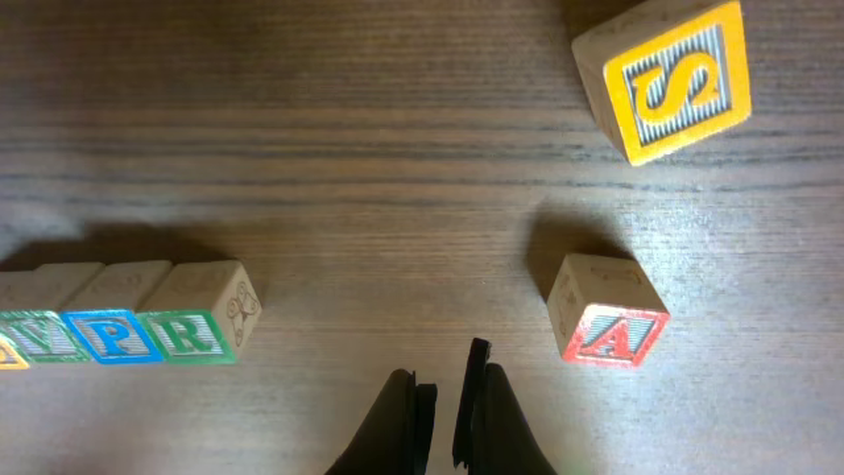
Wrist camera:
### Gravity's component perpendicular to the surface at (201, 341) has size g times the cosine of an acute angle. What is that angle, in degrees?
2 degrees

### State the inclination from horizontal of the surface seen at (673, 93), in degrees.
1 degree

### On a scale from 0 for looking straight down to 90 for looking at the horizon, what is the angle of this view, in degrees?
35 degrees

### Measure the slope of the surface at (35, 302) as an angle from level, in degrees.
89 degrees

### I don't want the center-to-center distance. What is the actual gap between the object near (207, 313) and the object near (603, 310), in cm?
12.3 cm

